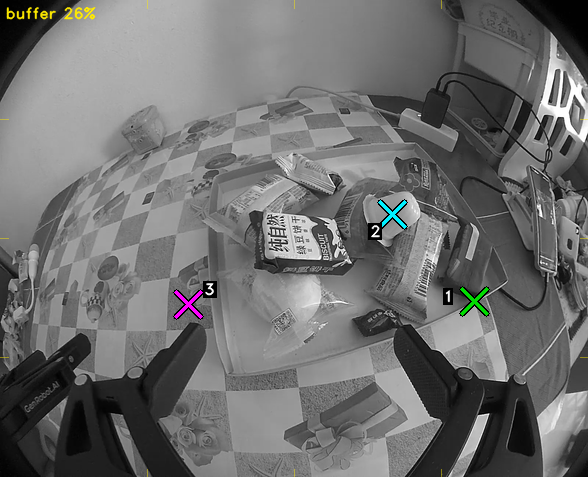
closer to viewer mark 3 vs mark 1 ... mark 1
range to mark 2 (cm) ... 16.6
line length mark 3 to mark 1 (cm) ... 28.5
